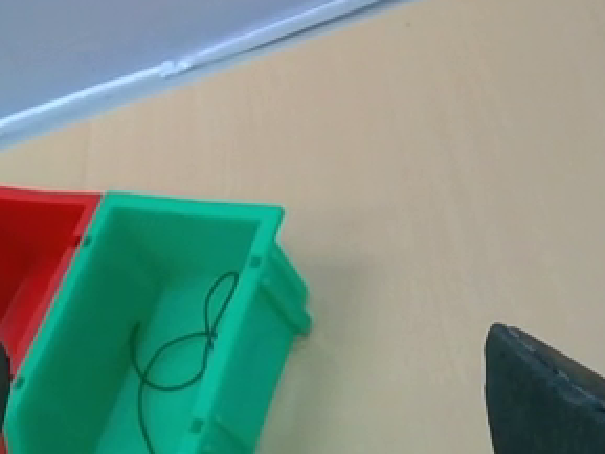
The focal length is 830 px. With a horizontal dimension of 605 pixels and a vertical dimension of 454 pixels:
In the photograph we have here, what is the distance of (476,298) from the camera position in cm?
46.0

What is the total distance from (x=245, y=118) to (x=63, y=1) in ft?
0.551

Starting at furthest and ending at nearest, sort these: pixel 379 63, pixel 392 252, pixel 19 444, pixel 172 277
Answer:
pixel 379 63 → pixel 172 277 → pixel 392 252 → pixel 19 444

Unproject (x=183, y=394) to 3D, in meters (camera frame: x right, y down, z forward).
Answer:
(-0.071, 0.099, 0.485)

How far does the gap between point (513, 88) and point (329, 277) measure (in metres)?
0.170

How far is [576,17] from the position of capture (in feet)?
1.797

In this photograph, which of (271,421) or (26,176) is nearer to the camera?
(271,421)

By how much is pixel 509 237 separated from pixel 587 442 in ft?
1.250

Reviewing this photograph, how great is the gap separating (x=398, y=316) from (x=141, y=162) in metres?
0.248

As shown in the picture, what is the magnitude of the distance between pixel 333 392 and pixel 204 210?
0.124 metres

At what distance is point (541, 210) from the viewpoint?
476 mm

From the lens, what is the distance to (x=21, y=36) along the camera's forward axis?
645 millimetres

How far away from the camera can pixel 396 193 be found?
51.8 centimetres

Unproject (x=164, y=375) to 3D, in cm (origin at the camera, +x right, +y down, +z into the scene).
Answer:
(-8.4, 9.0, 49.6)

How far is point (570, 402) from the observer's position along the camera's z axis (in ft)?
0.354

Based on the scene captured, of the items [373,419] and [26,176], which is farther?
[26,176]

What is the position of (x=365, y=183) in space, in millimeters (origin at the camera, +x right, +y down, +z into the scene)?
(40, -28, 531)

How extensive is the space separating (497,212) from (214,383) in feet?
0.653

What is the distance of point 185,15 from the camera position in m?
0.647

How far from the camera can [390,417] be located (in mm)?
438

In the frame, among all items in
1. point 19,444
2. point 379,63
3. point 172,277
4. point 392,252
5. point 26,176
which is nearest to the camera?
point 19,444

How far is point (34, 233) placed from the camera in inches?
21.63
